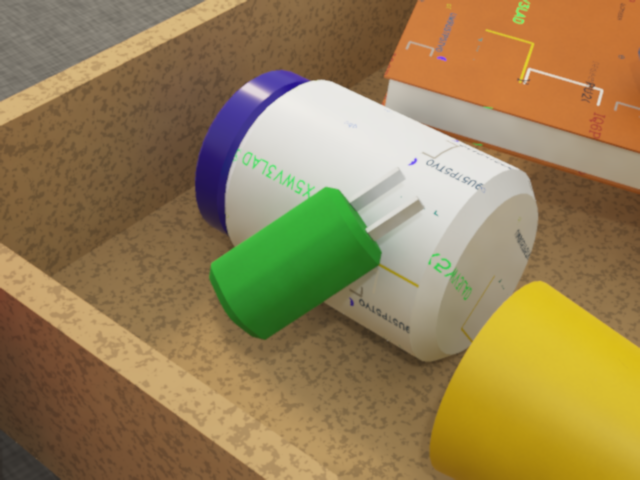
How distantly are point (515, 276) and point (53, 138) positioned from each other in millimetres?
168

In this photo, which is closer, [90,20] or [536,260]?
[536,260]

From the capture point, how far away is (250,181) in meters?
0.368

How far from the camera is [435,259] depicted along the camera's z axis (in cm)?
33.3

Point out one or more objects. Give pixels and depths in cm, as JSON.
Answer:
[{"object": "jar", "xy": [349, 152], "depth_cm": 35.5}]

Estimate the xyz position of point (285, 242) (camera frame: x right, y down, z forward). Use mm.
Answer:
(-10, 1, 322)

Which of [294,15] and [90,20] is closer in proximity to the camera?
[294,15]

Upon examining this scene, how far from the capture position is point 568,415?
0.288 meters

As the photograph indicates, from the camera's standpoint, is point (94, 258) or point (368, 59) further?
point (368, 59)

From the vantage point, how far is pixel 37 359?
1.000 feet

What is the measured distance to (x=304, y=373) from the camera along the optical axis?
0.373 metres

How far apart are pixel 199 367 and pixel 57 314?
9.2cm

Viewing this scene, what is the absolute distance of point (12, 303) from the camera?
29.7 cm

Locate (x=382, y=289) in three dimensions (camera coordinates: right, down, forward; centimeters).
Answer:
(2.0, 1.6, 34.4)

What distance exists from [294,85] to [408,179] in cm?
6.9

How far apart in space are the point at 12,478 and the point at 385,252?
0.136m

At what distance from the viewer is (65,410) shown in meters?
0.310

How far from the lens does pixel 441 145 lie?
0.356m
